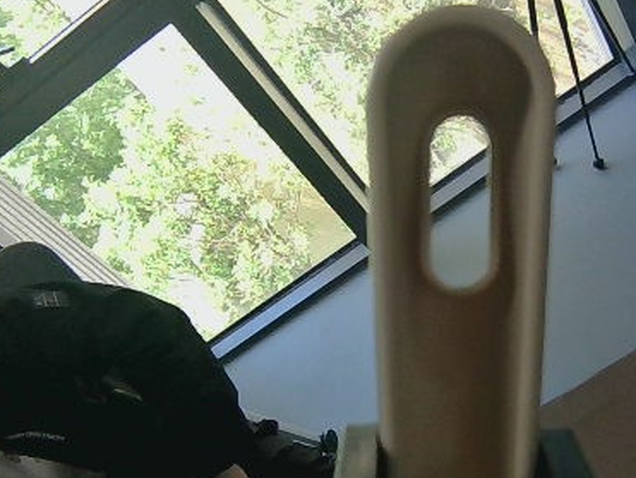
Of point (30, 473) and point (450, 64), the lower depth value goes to point (450, 64).
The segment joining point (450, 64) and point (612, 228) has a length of 1.920 metres.
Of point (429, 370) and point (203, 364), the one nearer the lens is point (429, 370).
